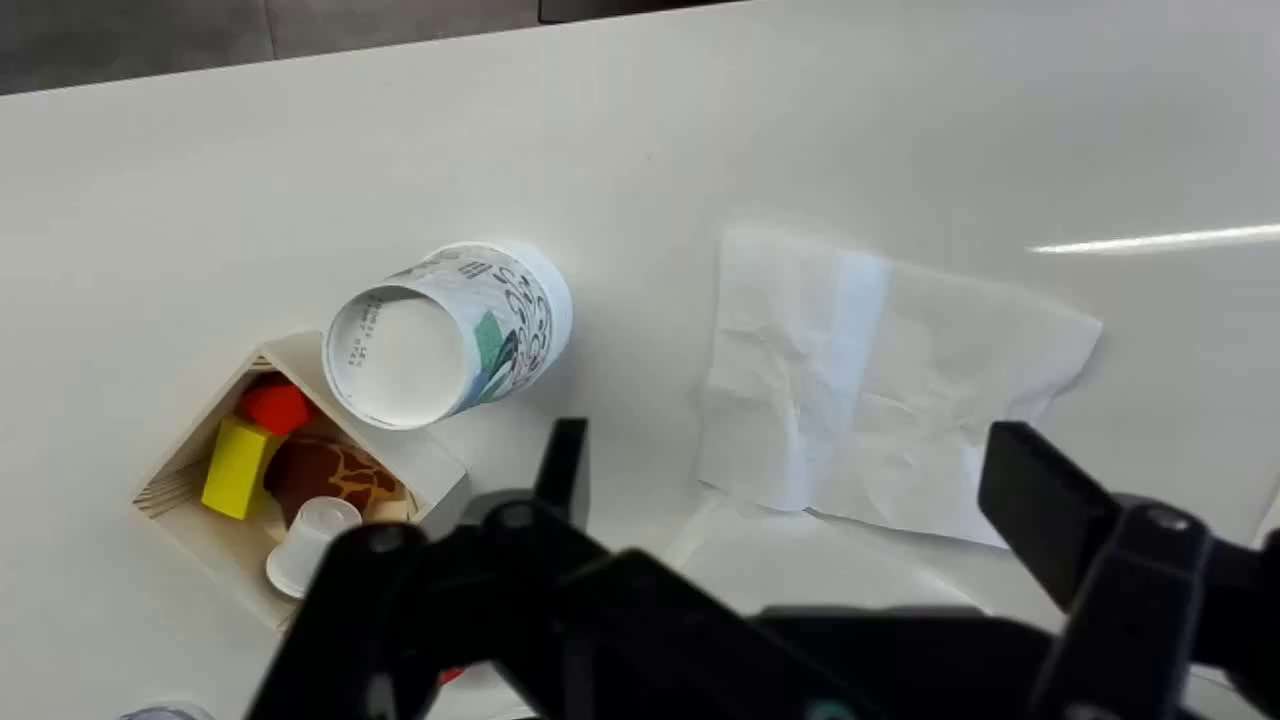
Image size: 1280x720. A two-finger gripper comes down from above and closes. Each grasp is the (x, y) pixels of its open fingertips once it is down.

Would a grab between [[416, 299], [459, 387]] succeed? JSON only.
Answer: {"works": false, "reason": "too_narrow"}

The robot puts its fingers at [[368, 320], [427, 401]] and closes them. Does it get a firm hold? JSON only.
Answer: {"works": false, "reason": "too_narrow"}

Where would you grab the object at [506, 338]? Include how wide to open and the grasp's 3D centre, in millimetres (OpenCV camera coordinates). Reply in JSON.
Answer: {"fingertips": [[396, 254], [486, 425]], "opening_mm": 85, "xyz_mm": [-90, -9, 327]}

